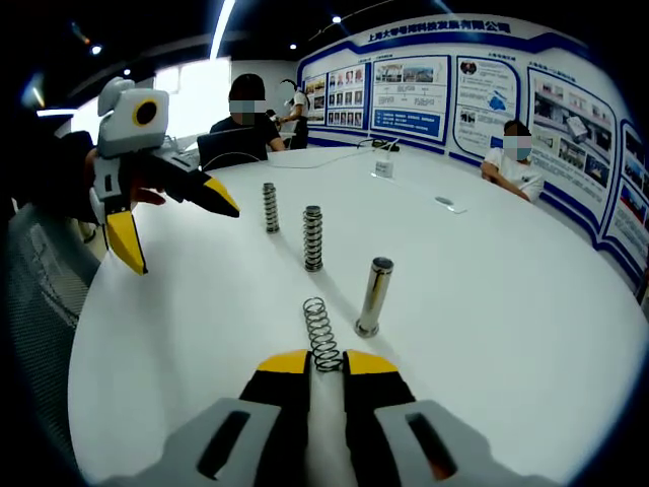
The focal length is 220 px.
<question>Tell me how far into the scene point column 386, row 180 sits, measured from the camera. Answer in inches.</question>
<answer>18.0 in</answer>
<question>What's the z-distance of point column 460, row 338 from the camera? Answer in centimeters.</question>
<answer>12.6 cm</answer>
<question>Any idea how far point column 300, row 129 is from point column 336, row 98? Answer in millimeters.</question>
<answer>1422 mm</answer>
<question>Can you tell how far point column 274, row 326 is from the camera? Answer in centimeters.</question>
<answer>13.8 cm</answer>
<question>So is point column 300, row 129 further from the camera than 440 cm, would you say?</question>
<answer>no</answer>
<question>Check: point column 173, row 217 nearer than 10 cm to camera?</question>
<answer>no</answer>
